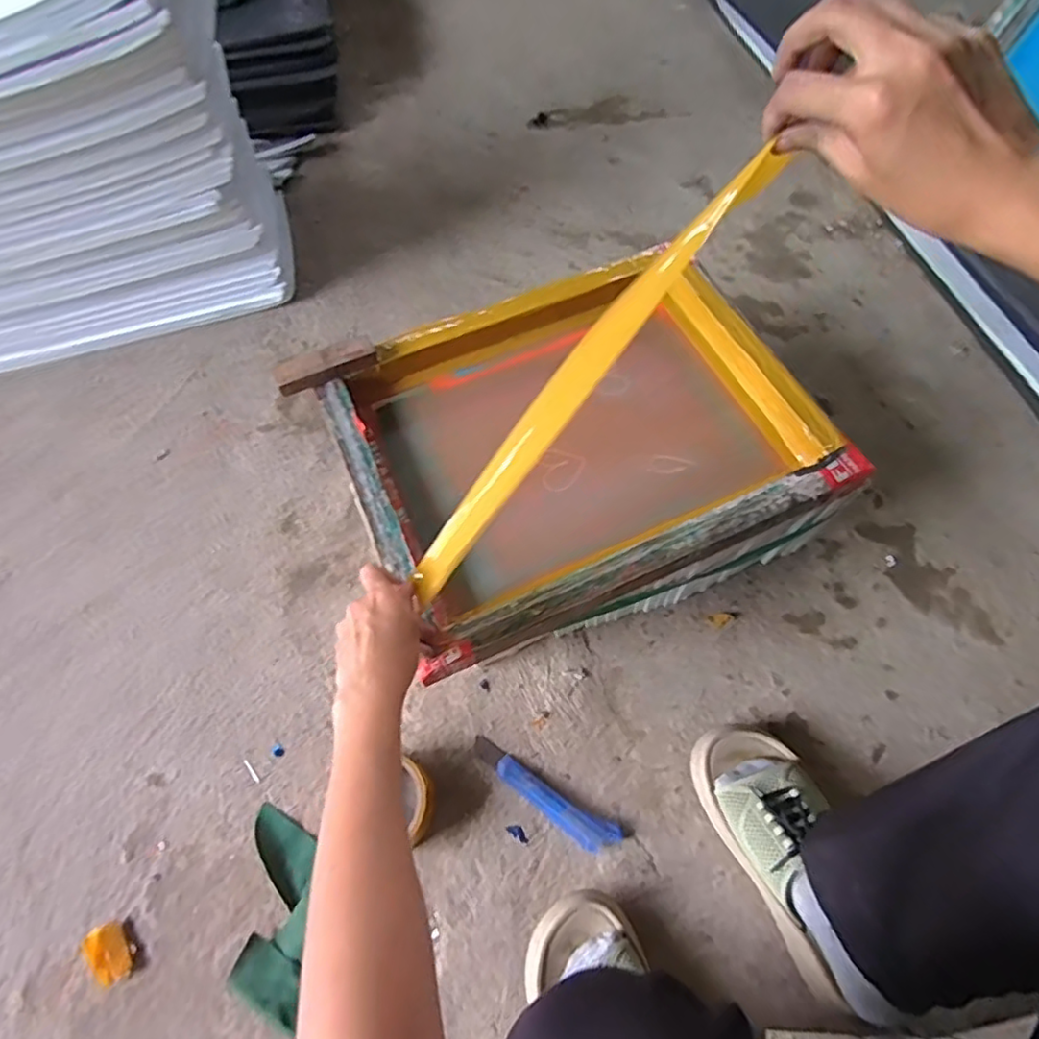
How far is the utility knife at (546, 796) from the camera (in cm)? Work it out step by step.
Opposite edges: (474, 748), (619, 842)
Physical size across the line of sight ≈ 17.0 cm
Size in pixels = √((619 - 474)² + (842 - 748)²) = 173 px
Focal length ≈ 630 px
Depth = focal length × physical size / size in pixels = 630 × 17.0 / 173 = 61.9 cm
